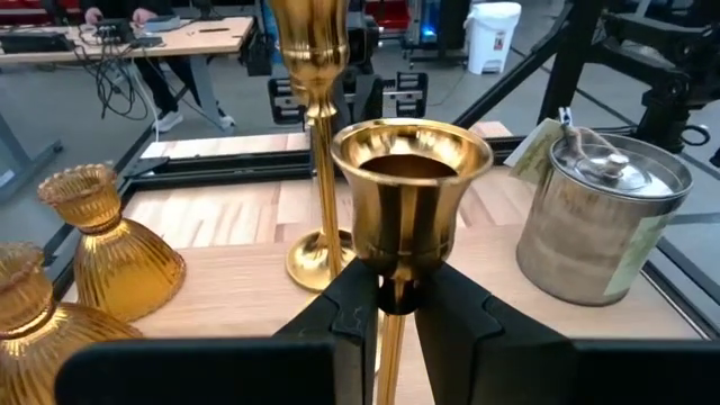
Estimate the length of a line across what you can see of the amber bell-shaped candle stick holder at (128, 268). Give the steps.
Physical size ≈ 10.1 cm
Opposite edges: (50, 178), (154, 309)
Size in the image = √((154 - 50)² + (309 - 178)²) = 167 px
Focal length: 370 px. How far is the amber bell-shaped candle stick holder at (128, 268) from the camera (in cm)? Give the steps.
Distance from the camera = focal length · physical size / size in the image = 370 · 10.1 / 167 = 22.4 cm
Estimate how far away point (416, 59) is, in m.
4.103
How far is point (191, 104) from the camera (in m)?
2.759
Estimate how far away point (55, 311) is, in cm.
18.0
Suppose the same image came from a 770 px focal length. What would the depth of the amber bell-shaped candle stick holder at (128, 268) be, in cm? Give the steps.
Distance from the camera = focal length · physical size / size in the image = 770 · 10.1 / 167 = 46.6 cm
